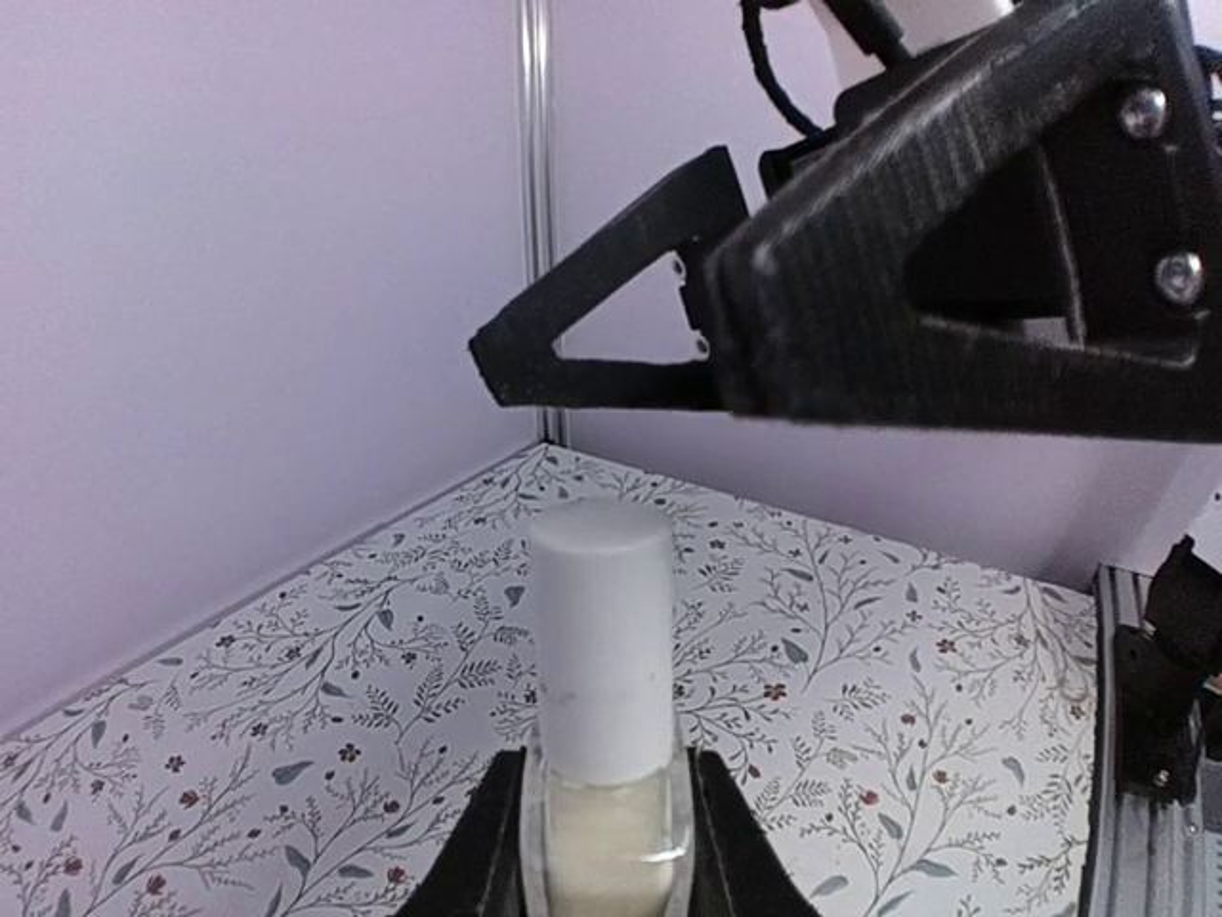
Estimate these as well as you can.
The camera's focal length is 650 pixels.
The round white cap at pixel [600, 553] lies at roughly 61 mm from the camera.
